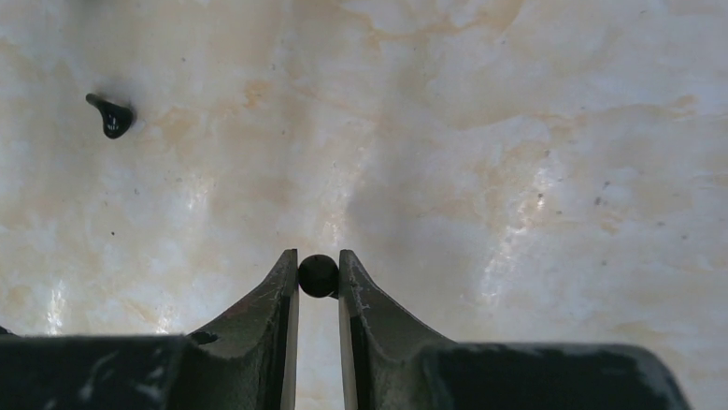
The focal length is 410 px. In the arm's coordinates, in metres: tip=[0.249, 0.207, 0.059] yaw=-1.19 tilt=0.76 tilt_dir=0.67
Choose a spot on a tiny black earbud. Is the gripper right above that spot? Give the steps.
Tiny black earbud: pixel (118, 115)
Where the gripper would land: (321, 257)
Error right in the image: about -0.117 m
Error up in the image: about 0.054 m
Image right, in the arm's axes = (cos(yaw), sin(yaw)) = (cos(-1.19), sin(-1.19)) = (0.372, -0.928)
Image up, in the arm's axes = (-sin(yaw), cos(yaw)) = (0.928, 0.372)
Move = error right * image right + error up * image up = -0.117 * (0.372, -0.928) + 0.054 * (0.928, 0.372) = (0.007, 0.129) m
Target = tip + move = (0.249, 0.207) + (0.007, 0.129) = (0.256, 0.336) m
Length of the move = sqrt(0.007^2 + 0.129^2) = 0.129 m
Lined up (within 0.02 m)? 0.129 >= 0.02, so no
